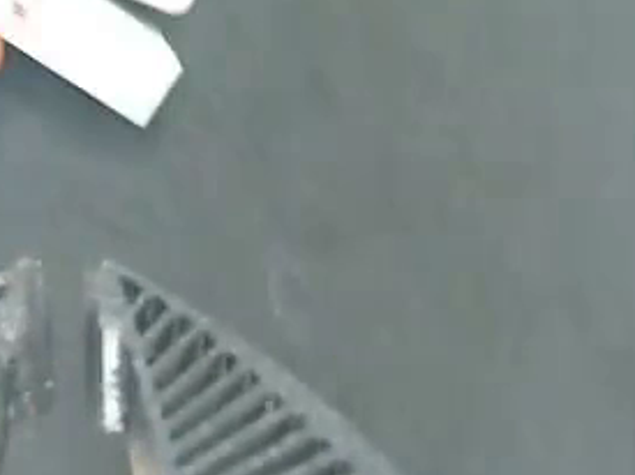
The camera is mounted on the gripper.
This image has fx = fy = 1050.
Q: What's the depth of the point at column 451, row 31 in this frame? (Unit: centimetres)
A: Approximately 29.0 cm.
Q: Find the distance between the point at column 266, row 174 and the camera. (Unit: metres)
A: Approximately 0.246 m.
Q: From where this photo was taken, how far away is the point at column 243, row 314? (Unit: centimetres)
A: Approximately 23.2 cm.
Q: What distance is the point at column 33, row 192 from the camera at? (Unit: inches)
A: Approximately 8.4 in.
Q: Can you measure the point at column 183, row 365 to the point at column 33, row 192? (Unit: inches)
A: Approximately 4.5 in.
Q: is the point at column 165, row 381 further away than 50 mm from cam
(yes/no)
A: Yes.
